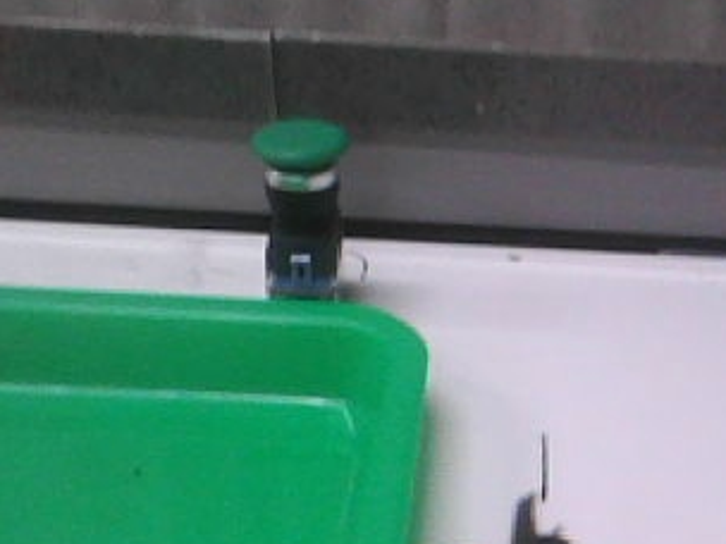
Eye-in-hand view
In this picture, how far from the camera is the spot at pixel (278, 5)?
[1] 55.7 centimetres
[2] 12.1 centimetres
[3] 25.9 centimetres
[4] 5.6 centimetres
[1] 55.7 centimetres
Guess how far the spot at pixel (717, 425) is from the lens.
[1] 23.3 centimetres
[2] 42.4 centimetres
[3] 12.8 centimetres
[2] 42.4 centimetres
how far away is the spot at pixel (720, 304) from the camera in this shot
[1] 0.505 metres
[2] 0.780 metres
[1] 0.505 metres
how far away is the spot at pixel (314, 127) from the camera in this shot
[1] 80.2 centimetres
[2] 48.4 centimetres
[2] 48.4 centimetres
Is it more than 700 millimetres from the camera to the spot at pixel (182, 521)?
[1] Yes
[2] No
[2] No
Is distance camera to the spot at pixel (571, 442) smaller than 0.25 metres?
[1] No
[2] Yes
[1] No
